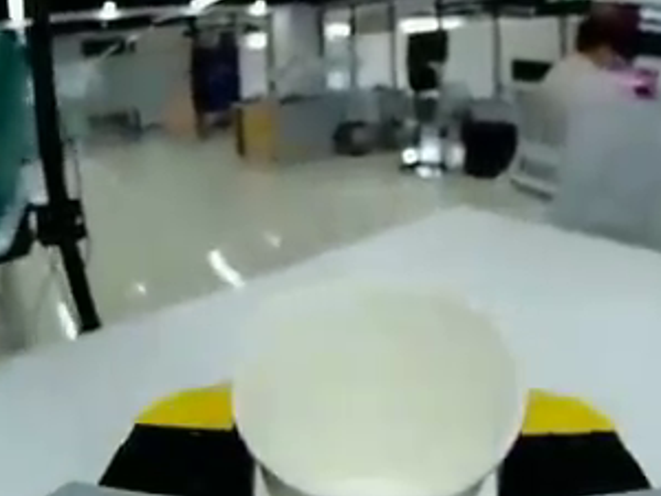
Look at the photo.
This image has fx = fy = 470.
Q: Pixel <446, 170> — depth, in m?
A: Approx. 4.781 meters.
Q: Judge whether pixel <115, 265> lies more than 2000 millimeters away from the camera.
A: Yep.
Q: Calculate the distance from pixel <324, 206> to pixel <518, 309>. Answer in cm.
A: Approx. 339.0 centimeters.
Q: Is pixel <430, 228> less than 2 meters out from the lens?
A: Yep.
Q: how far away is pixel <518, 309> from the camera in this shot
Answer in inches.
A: Approx. 23.1 inches.
